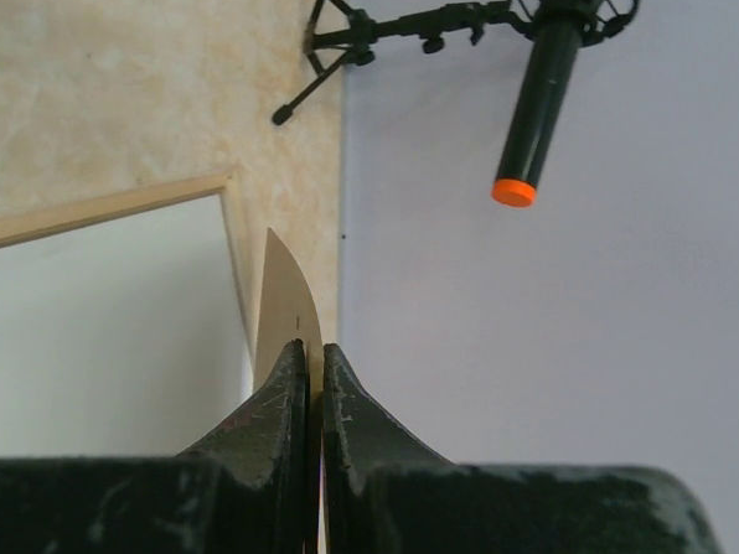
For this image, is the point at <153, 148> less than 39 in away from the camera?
Yep

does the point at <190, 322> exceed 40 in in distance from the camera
Nope

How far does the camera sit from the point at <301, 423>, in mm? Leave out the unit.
96

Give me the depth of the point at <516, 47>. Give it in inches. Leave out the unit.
21.5

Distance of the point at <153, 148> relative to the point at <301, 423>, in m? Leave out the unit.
0.411

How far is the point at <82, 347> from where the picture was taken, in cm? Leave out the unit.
41.0

